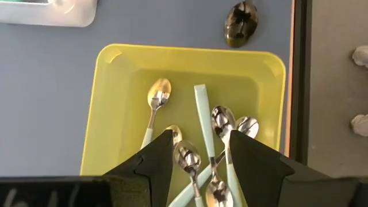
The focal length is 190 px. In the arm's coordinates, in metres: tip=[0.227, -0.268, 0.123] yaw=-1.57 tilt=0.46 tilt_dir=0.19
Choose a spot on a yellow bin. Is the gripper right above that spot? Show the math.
Yellow bin: at (115, 116)
Where the gripper would land: (203, 131)
Offset right in the image ≈ -0.109 m
Offset up in the image ≈ 0.019 m
Image right, in the arm's axes = (cos(yaw), sin(yaw)) = (cos(-1.57), sin(-1.57)) = (0.001, -1.000)
Image up, in the arm's axes = (-sin(yaw), cos(yaw)) = (1.000, 0.001)
Move = offset right × image right + offset up × image up = -0.109 × (0.001, -1.000) + 0.019 × (1.000, 0.001) = (0.019, 0.109) m
Target = tip + move = (0.227, -0.268) + (0.019, 0.109) = (0.246, -0.159) m
Distance to move = √(0.019² + 0.109²) = 0.111 m
Lined up (within 0.02 m)? 0.111 ≥ 0.02, so no
